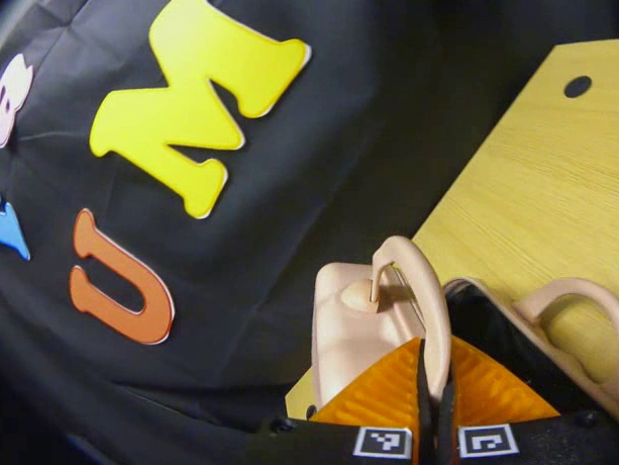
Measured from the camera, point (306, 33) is 15.7 inches away.
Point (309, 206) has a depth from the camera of 20.1 inches.
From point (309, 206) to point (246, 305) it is 10.0 inches.
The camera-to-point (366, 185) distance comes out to 19.5 inches.
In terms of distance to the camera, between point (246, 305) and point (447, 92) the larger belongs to point (246, 305).
